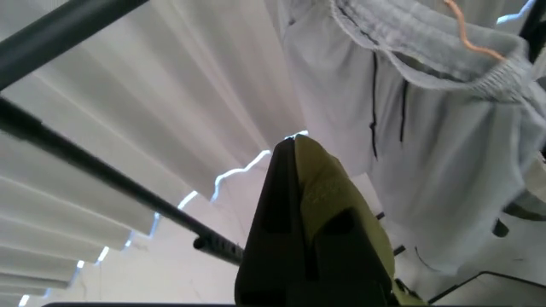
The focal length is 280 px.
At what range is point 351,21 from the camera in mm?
292

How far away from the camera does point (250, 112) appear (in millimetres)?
1157

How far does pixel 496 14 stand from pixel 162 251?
6.429 ft

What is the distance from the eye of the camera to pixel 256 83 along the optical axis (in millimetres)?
1093

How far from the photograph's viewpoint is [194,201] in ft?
4.768

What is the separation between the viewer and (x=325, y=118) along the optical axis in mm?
466

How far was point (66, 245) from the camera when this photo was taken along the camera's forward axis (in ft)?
4.225

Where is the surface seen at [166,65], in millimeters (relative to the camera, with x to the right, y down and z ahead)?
(-340, -291, 894)

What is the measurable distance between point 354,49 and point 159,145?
93.8 centimetres

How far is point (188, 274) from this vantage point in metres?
1.262

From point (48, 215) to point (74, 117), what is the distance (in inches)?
20.43

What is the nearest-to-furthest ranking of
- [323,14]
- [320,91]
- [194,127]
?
[323,14] < [320,91] < [194,127]

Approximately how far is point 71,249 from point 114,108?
0.854 meters

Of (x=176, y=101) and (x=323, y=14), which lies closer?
(x=323, y=14)

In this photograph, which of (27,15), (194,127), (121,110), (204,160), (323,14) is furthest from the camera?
(204,160)

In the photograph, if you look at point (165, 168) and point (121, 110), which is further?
point (165, 168)

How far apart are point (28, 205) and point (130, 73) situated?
68.2cm

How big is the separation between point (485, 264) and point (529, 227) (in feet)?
0.655

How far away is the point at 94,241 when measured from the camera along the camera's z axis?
4.323ft

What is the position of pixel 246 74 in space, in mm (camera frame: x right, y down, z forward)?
(-96, -302, 1039)

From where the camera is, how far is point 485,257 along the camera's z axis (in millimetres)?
938

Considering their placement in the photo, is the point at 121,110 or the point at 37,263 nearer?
the point at 121,110

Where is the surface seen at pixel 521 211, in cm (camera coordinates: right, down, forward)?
(79.7, 17.8, 88.1)
